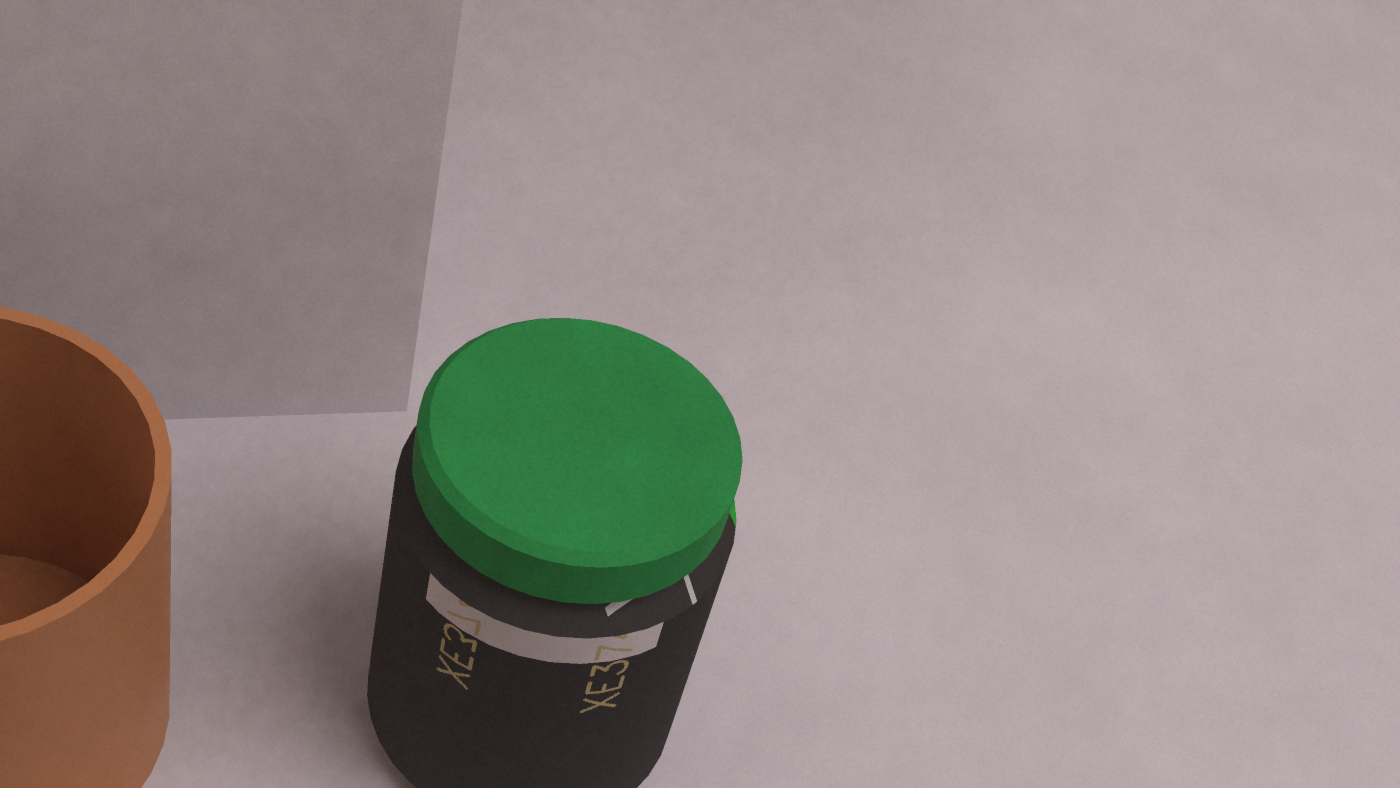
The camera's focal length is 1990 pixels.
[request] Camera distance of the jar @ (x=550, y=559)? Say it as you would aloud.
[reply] Thirty-five centimetres
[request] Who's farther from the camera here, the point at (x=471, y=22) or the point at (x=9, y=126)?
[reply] The point at (x=471, y=22)
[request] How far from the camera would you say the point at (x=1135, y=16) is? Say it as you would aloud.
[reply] Sixty-seven centimetres
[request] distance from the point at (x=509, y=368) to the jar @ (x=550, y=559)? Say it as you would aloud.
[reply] Four centimetres
